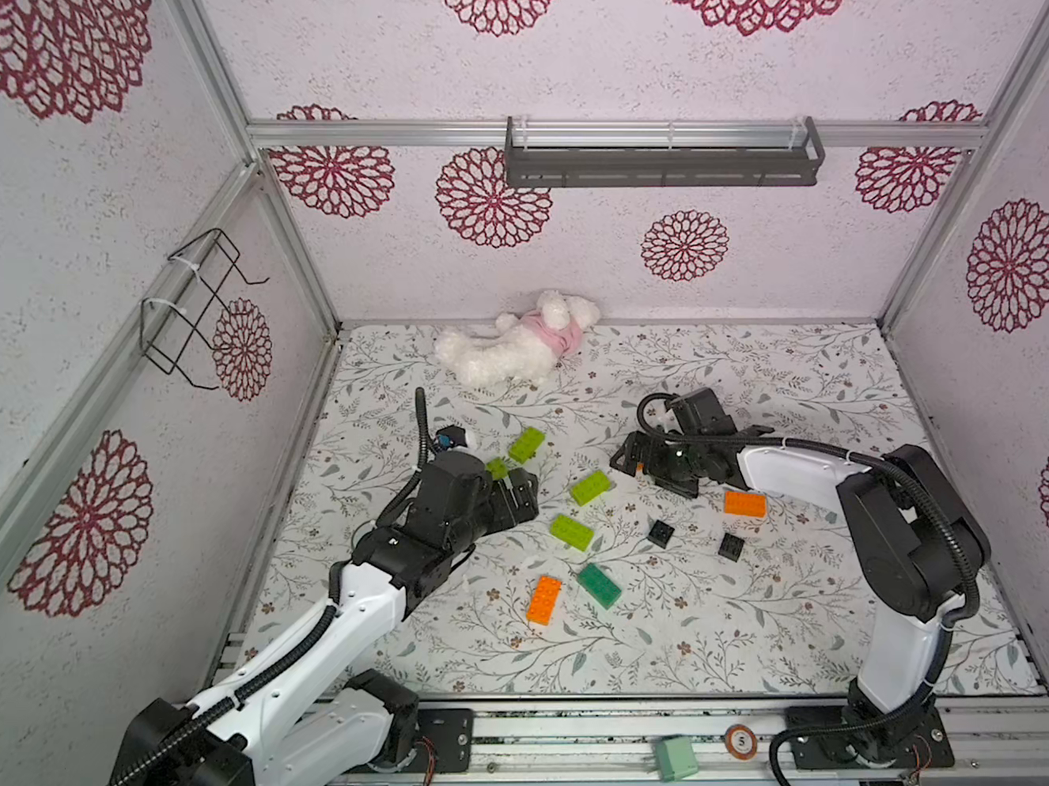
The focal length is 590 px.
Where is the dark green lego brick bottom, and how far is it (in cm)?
(590, 577), 87.9 cm
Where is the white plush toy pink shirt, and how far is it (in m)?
(527, 349), 1.071 m
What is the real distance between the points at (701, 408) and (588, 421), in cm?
33.5
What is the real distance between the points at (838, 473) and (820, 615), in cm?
40.4
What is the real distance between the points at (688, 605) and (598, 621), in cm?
13.6
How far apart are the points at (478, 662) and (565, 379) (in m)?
0.519
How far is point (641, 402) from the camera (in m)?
0.865
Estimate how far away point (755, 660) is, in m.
0.823
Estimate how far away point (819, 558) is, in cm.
91.6
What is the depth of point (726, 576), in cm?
89.8
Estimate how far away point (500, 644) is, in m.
0.836
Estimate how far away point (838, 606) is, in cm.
87.0
